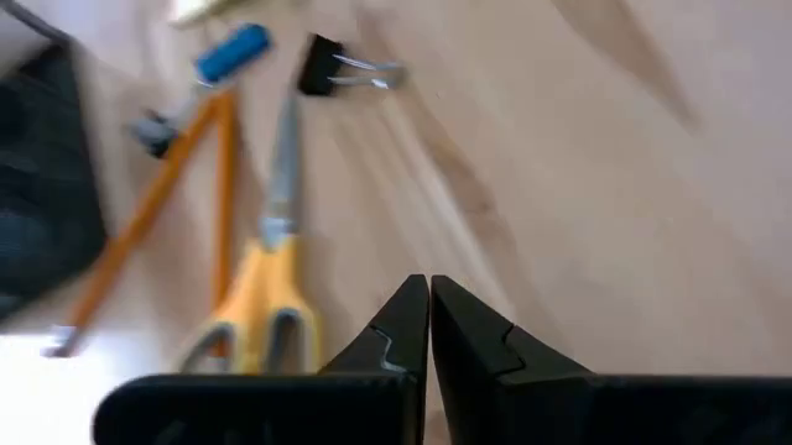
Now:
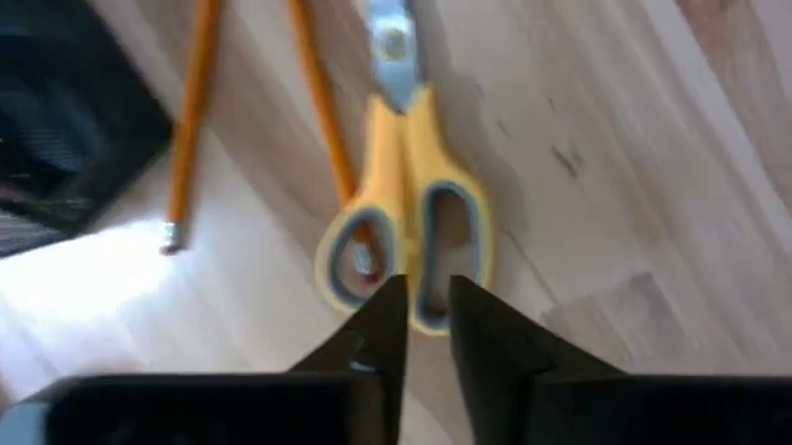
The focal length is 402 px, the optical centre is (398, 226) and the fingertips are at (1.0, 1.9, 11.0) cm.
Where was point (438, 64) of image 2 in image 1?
[307, 224]
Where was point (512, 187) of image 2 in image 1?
[345, 325]
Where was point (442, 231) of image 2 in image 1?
[285, 351]
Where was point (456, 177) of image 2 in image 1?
[298, 307]
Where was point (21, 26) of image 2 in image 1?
[37, 163]
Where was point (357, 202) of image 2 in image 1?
[217, 315]
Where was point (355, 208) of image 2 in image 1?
[215, 320]
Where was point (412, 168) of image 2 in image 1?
[267, 295]
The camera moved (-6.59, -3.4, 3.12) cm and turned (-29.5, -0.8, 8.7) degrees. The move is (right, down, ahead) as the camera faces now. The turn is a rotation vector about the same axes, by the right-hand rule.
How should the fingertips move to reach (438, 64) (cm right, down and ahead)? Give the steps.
In image 1: (307, 224)
Lens distortion: small
Without the rotation = (307, 224) rotated by (29.5, 0.8, -8.7) degrees = (284, 14)
Shift in x = 284 − 438 = -154 px
Pixels from centre = 284 − 398 = -114 px
Depth = (focal length × move right − pixels from centre × move ahead) ÷ shift = (402 × (-6.59) − (-114) × 3.12) ÷ (-154) = (-2649.18 − (-355.68)) ÷ (-154) = -2293.5 ÷ (-154) = 14.9 cm
Right of the camera = (x − centre x) × depth ÷ focal length = (438 − 398) × 14.9 ÷ 402 = 1.5 cm
Down from the camera = (y − centre y) × depth ÷ focal length = (64 − 226) × 14.9 ÷ 402 = -6.0 cm
Offset = (right, down, depth) − fingertips = (1.5, -6.0, 14.9) − (1.0, 1.9, 11.0) = (0.5, -7.9, 3.9) cm
Between the fingers? no
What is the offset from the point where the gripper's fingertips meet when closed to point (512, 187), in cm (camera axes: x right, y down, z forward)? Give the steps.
In image 1: (345, 325)
Lens distortion: small
Without the rotation = (345, 325) rotated by (29.5, 0.8, -8.7) degrees = (350, 121)
Shift in x = 350 − 512 = -162 px
Pixels from centre = 350 − 398 = -48 px
Depth = (focal length × move right − pixels from centre × move ahead) ÷ shift = (402 × (-6.59) − (-48) × 3.12) ÷ (-162) = (-2649.18 − (-149.76)) ÷ (-162) = -2499.42 ÷ (-162) = 15.4 cm
Right of the camera = (x − centre x) × depth ÷ focal length = (512 − 398) × 15.4 ÷ 402 = 4.4 cm
Down from the camera = (y − centre y) × depth ÷ focal length = (187 − 226) × 15.4 ÷ 402 = -1.5 cm
Offset = (right, down, depth) − fingertips = (4.4, -1.5, 15.4) − (1.0, 1.9, 11.0) = (3.4, -3.4, 4.4) cm
Between the fingers? no
